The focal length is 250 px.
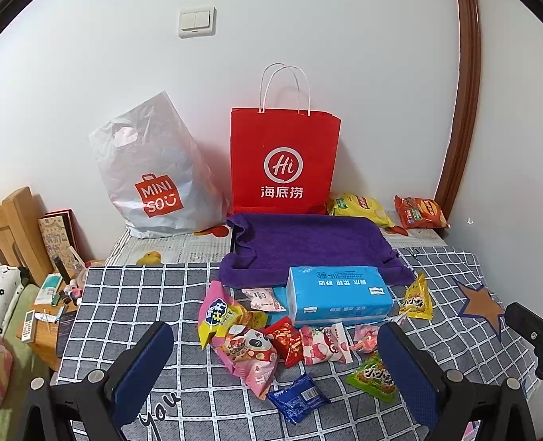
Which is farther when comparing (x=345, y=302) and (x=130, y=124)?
(x=130, y=124)

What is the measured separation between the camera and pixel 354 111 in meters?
0.591

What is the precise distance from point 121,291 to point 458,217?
96.4 centimetres

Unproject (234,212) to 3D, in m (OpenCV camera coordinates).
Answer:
(-0.088, -0.020, 0.578)

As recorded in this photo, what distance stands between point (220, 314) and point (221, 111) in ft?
1.583

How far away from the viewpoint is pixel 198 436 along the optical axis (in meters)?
0.189

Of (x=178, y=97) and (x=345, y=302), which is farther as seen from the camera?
(x=178, y=97)

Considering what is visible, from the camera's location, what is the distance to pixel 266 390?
246mm

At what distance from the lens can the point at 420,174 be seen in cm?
69.4

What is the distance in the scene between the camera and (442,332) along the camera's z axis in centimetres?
32.3

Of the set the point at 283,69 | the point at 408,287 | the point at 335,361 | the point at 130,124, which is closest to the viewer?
the point at 335,361

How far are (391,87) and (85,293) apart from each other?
2.866ft

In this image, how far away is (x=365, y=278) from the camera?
360 millimetres

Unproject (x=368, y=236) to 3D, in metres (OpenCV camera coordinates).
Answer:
(0.231, 0.034, 0.551)

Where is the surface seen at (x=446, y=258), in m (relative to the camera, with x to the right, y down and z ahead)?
(0.456, 0.084, 0.514)

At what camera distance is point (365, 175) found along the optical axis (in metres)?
0.682

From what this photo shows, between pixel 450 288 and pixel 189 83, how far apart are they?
2.520ft

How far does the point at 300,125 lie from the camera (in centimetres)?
48.0

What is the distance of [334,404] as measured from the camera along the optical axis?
0.230 metres

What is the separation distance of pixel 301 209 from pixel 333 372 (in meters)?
0.381

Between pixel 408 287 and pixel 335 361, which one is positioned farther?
pixel 408 287

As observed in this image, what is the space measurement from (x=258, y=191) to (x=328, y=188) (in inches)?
6.36

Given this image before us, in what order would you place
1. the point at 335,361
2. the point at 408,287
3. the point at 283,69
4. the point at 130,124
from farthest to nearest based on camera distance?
1. the point at 283,69
2. the point at 408,287
3. the point at 130,124
4. the point at 335,361
